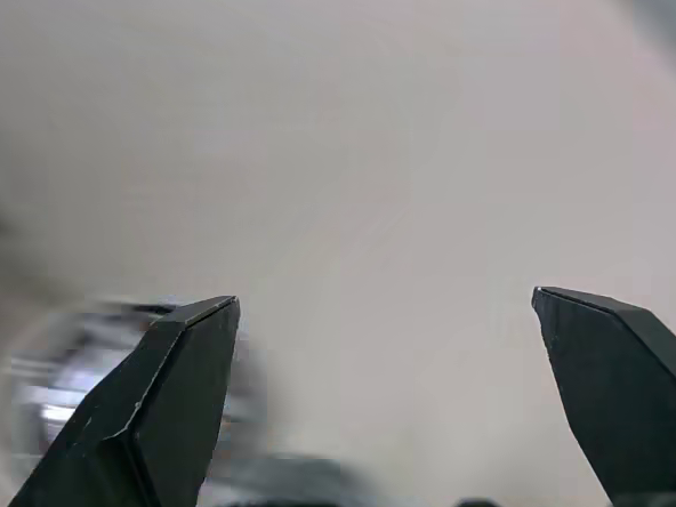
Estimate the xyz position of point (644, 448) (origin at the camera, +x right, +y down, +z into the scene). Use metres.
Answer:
(0.048, 0.030, 0.068)

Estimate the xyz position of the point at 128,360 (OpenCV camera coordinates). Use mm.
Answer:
(-33, 17, 71)

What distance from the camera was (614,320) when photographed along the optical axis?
0.253 feet

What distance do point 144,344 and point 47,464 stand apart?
0.022 m

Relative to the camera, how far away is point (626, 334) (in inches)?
2.90

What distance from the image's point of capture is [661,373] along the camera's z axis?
66mm

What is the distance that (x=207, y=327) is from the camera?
0.085 metres

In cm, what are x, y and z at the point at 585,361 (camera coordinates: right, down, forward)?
(4.7, 2.1, 8.5)

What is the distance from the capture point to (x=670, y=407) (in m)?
0.064

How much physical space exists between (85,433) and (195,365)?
0.021 metres

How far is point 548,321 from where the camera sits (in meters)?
0.100

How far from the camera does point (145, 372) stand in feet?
0.220

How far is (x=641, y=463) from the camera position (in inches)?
2.72

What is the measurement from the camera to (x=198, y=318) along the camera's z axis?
0.085 meters
